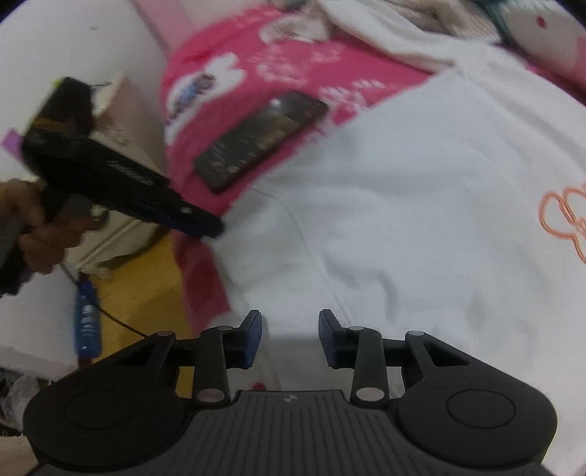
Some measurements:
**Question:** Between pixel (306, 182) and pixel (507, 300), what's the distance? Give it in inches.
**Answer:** 7.9 in

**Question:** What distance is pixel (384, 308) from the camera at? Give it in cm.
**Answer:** 18.7 cm

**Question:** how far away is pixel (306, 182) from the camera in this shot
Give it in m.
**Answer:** 0.248 m

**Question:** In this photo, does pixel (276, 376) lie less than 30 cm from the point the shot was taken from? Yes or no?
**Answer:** yes

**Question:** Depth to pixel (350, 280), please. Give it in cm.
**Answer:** 20.2 cm

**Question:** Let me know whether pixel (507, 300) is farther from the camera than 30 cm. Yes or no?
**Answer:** no

